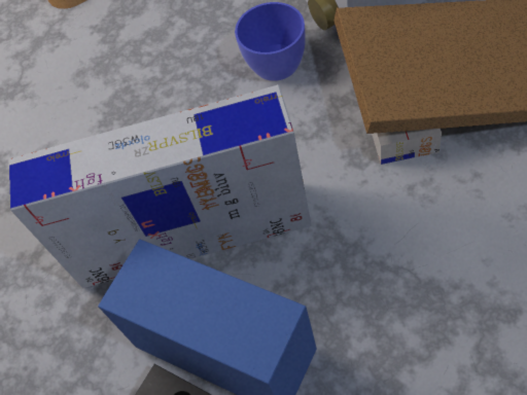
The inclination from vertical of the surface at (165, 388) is 90°.
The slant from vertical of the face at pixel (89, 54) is 90°.
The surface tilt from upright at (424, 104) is 77°.
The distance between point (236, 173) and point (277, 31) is 198 millimetres.
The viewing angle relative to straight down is 32°.
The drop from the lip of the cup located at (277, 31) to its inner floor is 38 millimetres.
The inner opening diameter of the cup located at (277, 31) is 50 millimetres.
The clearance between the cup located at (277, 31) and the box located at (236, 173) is 91 millimetres.
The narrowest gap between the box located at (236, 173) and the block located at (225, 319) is 17 millimetres.
